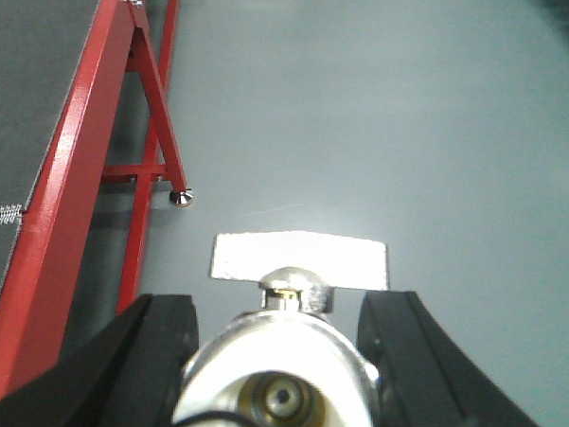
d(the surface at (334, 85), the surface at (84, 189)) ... 1.37 meters
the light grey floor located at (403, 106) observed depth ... 1.75 meters
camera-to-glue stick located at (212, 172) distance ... not in the image
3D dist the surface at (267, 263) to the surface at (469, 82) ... 1.85 meters
